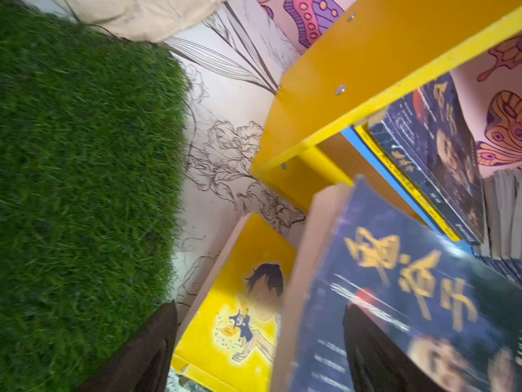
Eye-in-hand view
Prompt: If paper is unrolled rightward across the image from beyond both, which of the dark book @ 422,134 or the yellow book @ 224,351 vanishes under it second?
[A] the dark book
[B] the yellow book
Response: A

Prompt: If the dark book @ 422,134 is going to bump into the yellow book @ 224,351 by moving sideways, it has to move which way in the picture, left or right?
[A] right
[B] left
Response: B

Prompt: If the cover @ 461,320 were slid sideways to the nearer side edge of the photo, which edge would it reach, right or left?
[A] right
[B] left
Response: A

